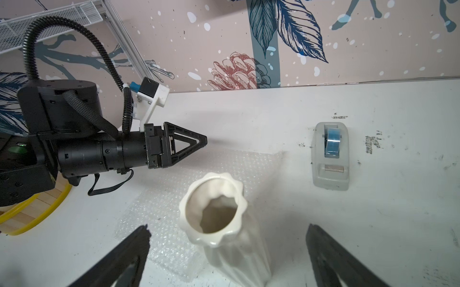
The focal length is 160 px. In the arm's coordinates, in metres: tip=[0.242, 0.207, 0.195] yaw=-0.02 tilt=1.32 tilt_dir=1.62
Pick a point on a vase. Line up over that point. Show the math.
Vase: pixel (231, 248)
Going straight down, the gripper lands at: (237, 247)
Gap right in the picture ≈ -0.005 m
Gap up in the picture ≈ 0.002 m
Picture right, in the arm's axes = (cos(yaw), sin(yaw)) = (cos(-0.02), sin(-0.02)) = (1.000, -0.020)
Picture up, in the arm's axes = (-sin(yaw), cos(yaw)) = (0.020, 1.000)
Move = gap right × picture right + gap up × picture up = -0.005 × (1.000, -0.020) + 0.002 × (0.020, 1.000) = (-0.005, 0.002) m
Goal = tip + move = (0.242, 0.207) + (-0.005, 0.002) = (0.237, 0.209) m
Distance to move = √((-0.005)² + 0.002²) = 0.005 m
Lined up already (within 0.02 m)? 0.005 < 0.02, so yes
